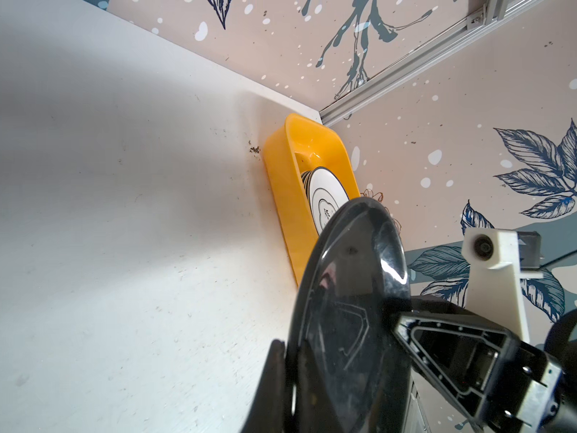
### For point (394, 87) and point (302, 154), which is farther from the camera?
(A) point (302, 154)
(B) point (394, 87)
(B)

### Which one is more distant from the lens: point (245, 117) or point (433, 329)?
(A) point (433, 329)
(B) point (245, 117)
(B)

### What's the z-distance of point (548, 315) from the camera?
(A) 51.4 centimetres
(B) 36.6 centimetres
(A)

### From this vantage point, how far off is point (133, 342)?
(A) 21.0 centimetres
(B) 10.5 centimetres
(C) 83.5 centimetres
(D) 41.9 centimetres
(A)

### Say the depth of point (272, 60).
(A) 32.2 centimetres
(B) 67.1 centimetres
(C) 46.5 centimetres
(C)

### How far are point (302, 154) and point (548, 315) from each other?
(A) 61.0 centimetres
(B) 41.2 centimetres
(A)

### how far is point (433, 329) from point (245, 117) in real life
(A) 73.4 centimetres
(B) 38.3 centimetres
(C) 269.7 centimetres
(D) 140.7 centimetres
(B)

